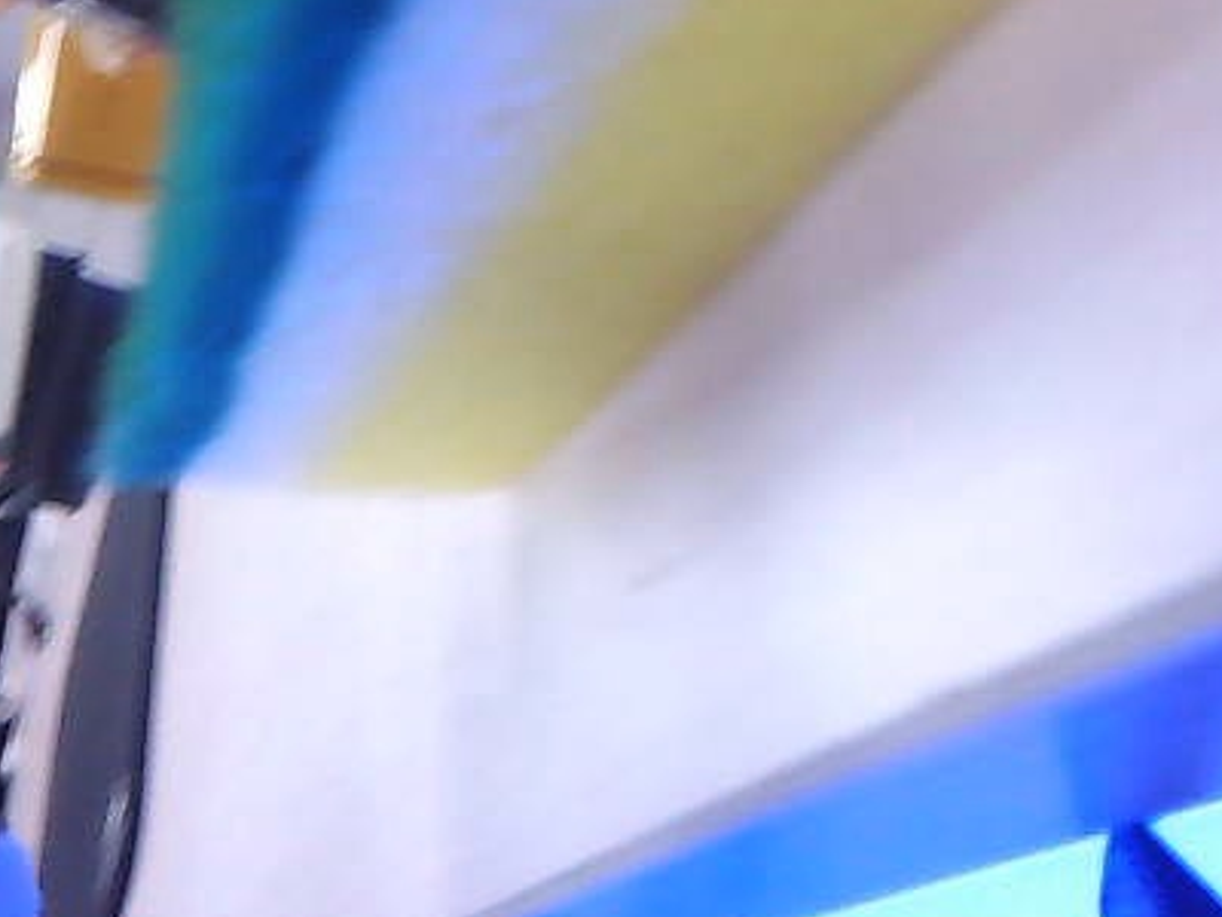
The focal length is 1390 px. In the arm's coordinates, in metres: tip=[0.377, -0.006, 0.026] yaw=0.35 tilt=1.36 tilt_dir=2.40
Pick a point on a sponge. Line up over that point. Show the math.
Sponge: pixel (701, 65)
Spot straight below the gripper: (556, 814)
Offset right in the picture ≈ 0.051 m
Offset up in the picture ≈ 0.025 m
Picture right, in the arm's axes = (cos(yaw), sin(yaw)) = (cos(0.35), sin(0.35)) = (0.939, 0.343)
Picture up, in the arm's axes = (-sin(yaw), cos(yaw)) = (-0.343, 0.939)
Move = offset right · picture right + offset up · picture up = 0.051 · (0.939, 0.343) + 0.025 · (-0.343, 0.939) = (0.039, 0.041) m
New position = tip + move = (0.377, -0.006) + (0.039, 0.041) = (0.416, 0.035) m
Distance to move = √(0.039² + 0.041²) = 0.057 m
Already lined up (within 0.02 m)? 0.057 ≥ 0.02, so no
